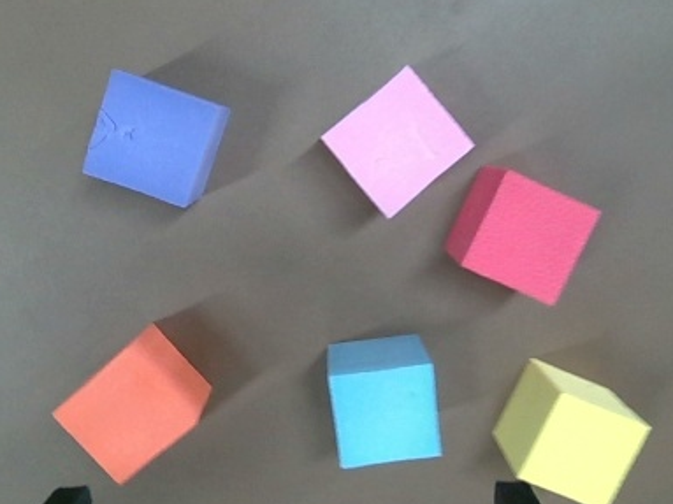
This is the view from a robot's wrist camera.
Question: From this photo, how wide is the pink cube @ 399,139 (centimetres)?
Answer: around 6.2 centimetres

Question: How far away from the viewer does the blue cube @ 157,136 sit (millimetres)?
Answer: around 371 millimetres

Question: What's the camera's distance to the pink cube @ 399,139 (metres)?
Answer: around 0.376 metres

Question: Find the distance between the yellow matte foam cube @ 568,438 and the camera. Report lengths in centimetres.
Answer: around 40.6 centimetres

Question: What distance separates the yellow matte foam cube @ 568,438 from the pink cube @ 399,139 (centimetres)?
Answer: around 20.5 centimetres

